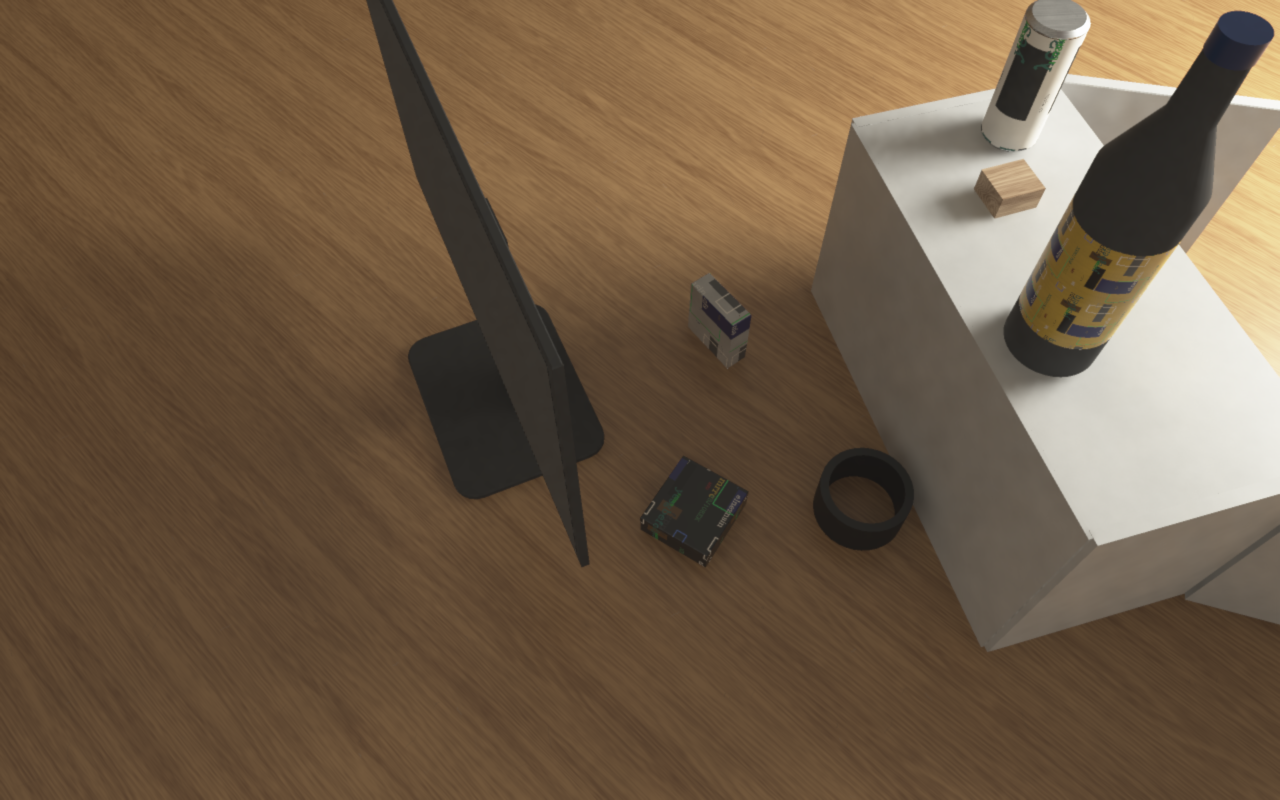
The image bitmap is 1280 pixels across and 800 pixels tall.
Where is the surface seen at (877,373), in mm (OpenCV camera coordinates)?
(251, -28, 1005)

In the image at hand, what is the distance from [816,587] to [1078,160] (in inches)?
18.85

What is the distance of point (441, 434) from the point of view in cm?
103.1

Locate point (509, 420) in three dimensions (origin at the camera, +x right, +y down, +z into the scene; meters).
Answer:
(-0.143, 0.022, 1.039)

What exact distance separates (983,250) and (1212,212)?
1.316 feet

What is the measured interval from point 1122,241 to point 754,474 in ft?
1.537

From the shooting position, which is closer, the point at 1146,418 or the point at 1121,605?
the point at 1146,418

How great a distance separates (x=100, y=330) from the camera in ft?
3.666

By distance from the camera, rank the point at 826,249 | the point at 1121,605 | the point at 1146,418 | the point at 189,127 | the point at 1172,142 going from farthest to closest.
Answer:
the point at 189,127 > the point at 826,249 > the point at 1121,605 > the point at 1146,418 > the point at 1172,142

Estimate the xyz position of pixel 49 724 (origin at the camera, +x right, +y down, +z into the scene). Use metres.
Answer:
(-0.548, 0.301, 0.882)

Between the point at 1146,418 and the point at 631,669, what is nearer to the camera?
the point at 1146,418

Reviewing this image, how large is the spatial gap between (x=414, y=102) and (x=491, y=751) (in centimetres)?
57.8

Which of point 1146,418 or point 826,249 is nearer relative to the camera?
point 1146,418

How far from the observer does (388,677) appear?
0.903 meters

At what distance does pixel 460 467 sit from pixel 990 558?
534 millimetres

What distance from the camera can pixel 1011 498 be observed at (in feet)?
2.593

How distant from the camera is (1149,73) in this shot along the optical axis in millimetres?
1344

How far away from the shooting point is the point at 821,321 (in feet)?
3.674

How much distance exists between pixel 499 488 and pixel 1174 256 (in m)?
0.674

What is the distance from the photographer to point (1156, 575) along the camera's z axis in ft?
2.739

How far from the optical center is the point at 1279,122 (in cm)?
94.1

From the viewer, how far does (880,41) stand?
4.535ft

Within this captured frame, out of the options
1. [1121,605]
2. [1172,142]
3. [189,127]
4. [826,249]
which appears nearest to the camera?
[1172,142]
